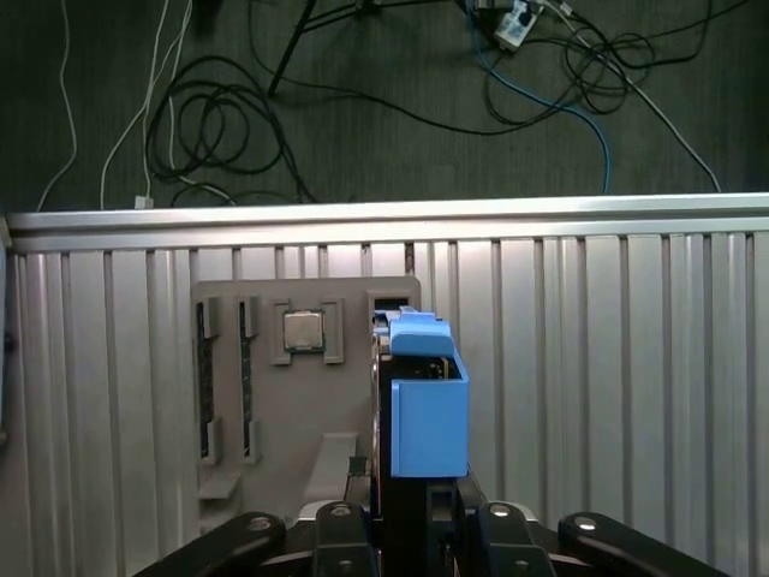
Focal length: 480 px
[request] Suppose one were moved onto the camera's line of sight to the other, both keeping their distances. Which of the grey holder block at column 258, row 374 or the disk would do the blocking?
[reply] the disk
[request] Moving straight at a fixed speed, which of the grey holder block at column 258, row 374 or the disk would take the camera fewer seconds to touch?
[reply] the disk
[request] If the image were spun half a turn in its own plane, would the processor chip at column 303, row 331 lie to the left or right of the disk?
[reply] right
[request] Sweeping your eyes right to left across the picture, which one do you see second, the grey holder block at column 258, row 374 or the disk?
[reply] the grey holder block
